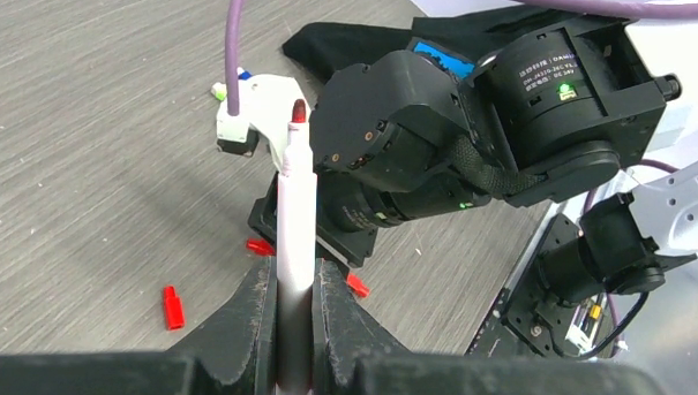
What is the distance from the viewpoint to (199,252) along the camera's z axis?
16.42 inches

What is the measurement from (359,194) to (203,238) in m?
0.169

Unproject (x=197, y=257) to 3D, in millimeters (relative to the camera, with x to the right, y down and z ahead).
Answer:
(-130, 51, 415)

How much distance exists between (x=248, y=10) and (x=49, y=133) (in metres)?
0.288

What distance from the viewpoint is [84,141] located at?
0.419 meters

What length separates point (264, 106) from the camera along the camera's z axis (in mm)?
313

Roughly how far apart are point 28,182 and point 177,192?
0.120 m

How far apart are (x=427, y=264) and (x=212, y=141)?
0.828 ft

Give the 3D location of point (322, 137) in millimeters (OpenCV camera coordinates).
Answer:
(-14, -31, 262)

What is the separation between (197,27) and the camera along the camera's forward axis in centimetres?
54.6

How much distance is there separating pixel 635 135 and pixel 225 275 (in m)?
0.308

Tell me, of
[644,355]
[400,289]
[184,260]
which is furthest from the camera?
[644,355]

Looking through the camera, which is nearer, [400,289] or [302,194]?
[302,194]

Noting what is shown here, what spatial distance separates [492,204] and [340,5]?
330 mm

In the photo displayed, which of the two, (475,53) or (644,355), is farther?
(644,355)

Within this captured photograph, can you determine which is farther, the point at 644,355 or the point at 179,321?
the point at 644,355

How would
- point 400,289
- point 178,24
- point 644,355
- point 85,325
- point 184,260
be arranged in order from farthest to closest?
point 644,355 > point 178,24 > point 400,289 > point 184,260 > point 85,325

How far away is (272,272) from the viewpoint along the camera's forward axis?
0.122 metres

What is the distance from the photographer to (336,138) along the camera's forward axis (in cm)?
25.4

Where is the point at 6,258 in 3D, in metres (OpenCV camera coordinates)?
(-0.255, 0.045, 0.344)

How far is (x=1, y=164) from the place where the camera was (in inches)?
14.79

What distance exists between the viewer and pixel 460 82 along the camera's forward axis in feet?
0.912

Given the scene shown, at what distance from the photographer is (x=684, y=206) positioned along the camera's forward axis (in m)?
0.437
